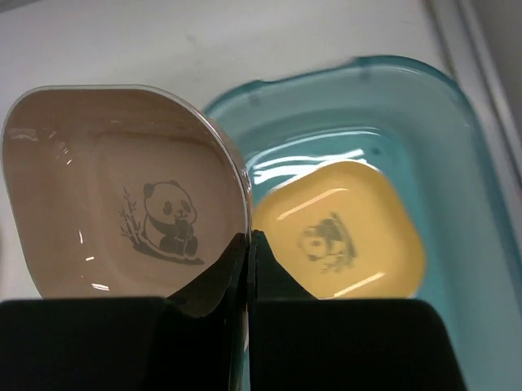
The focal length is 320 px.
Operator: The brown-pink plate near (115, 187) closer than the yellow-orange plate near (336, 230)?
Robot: Yes
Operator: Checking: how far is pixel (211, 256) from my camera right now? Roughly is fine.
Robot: 182 millimetres
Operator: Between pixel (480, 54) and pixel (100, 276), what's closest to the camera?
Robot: Pixel (100, 276)
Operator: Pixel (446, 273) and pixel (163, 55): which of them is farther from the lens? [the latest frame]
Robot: Pixel (163, 55)
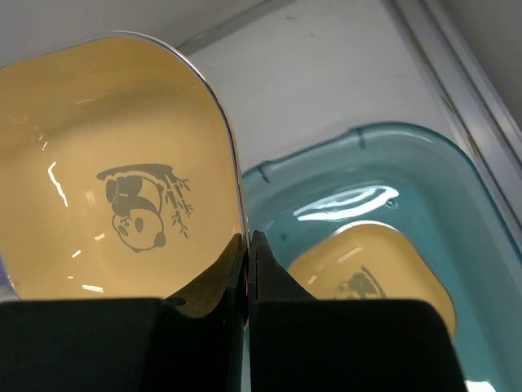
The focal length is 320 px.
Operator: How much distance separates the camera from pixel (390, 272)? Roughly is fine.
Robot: 332 millimetres
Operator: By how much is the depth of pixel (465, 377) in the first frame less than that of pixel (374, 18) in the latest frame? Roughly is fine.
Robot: 93 millimetres
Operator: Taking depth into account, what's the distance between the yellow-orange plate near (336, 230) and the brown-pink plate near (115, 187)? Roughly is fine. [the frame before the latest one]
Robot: 216 millimetres
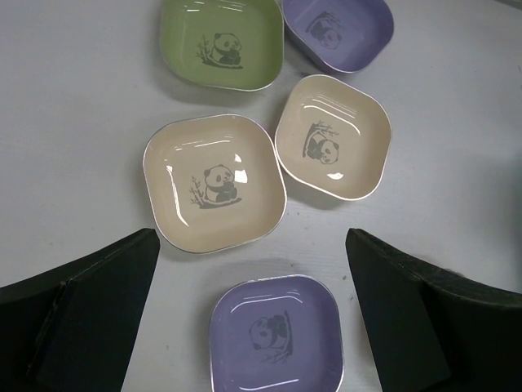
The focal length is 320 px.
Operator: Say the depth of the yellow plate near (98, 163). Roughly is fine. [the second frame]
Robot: 183 millimetres
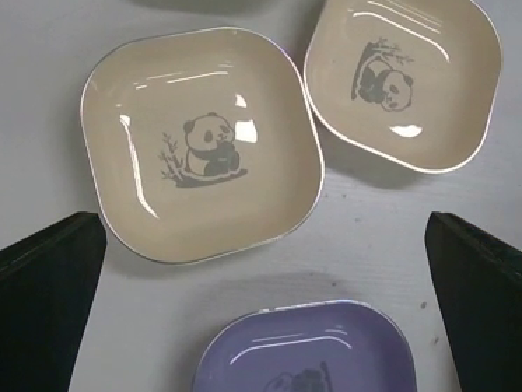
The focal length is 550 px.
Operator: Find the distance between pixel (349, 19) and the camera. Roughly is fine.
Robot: 410 millimetres
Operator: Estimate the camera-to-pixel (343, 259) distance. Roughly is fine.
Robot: 386 millimetres
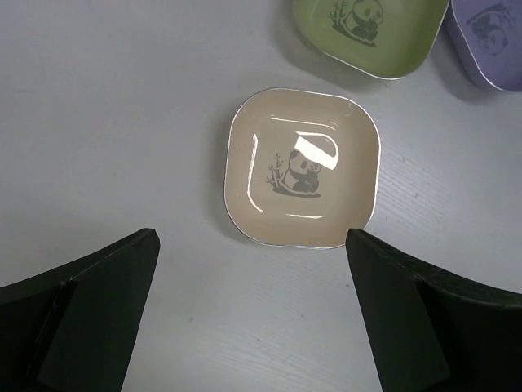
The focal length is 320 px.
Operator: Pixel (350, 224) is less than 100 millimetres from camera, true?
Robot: No
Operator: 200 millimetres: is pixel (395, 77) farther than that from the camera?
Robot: Yes
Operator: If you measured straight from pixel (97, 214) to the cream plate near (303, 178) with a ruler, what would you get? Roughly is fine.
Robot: 202 millimetres
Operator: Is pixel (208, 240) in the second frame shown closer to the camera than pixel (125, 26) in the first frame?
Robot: Yes
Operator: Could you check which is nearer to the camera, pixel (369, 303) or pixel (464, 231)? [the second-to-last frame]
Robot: Pixel (464, 231)
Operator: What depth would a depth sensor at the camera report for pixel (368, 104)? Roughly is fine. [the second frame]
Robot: 376 millimetres
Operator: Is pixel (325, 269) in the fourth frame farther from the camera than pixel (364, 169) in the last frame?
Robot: Yes
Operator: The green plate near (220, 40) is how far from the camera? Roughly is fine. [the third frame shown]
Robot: 398 millimetres
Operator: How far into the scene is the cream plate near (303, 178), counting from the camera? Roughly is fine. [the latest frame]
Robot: 325 millimetres
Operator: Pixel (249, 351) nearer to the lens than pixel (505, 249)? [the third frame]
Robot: Yes
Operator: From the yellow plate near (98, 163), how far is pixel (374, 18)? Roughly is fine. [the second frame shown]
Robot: 373 millimetres
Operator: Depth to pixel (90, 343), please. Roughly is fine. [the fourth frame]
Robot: 347 millimetres
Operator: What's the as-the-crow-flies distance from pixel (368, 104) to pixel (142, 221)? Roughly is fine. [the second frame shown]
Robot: 301 millimetres
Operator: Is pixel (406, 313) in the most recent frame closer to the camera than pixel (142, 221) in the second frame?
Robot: Yes
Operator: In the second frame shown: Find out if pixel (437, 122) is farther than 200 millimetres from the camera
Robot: Yes
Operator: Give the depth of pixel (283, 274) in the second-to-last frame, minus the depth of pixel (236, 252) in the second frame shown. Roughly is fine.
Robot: 261 millimetres
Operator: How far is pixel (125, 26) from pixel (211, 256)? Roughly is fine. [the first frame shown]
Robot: 362 millimetres
